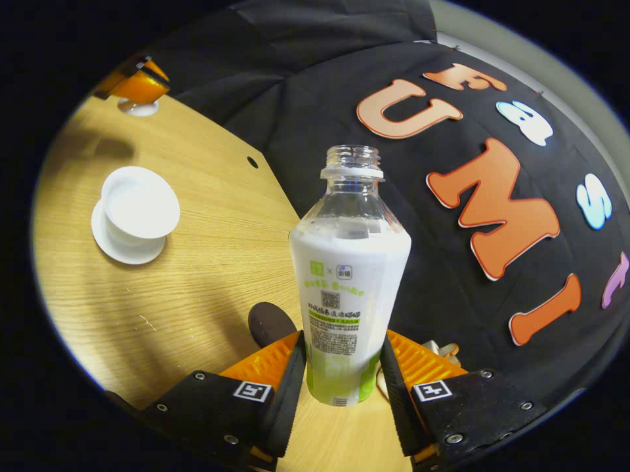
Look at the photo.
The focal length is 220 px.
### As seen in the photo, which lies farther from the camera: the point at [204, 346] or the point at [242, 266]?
The point at [242, 266]

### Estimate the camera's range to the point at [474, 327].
36.8 centimeters

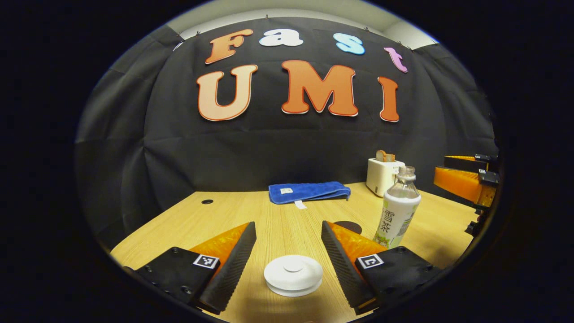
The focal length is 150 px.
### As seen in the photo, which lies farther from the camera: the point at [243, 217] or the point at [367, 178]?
The point at [367, 178]

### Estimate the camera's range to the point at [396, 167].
45.0 centimeters

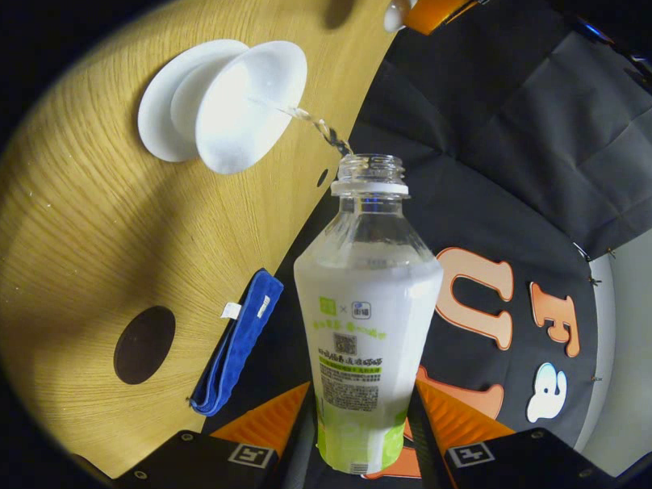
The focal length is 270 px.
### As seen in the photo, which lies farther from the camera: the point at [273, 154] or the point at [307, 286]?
The point at [273, 154]

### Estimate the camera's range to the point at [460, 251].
64.3 centimeters

